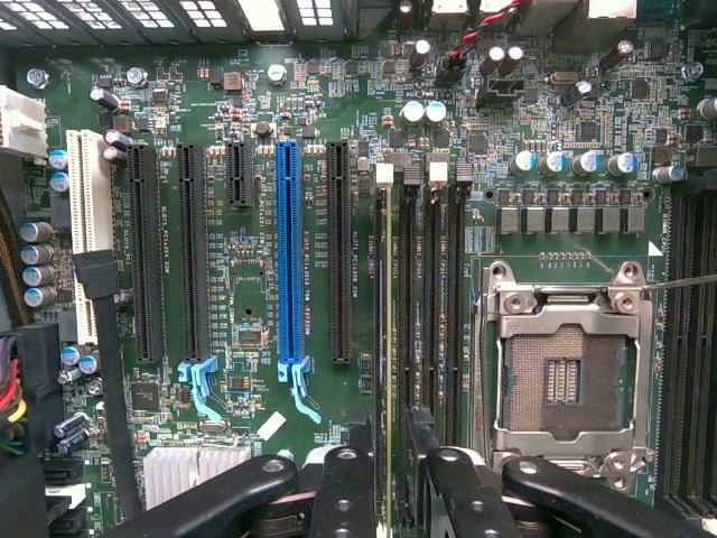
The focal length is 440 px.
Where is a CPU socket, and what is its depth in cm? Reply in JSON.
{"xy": [574, 342], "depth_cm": 18.7}
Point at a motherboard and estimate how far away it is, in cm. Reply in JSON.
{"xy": [350, 230], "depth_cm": 18.3}
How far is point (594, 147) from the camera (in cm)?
18.4
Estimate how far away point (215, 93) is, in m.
0.184
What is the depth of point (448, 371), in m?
0.189
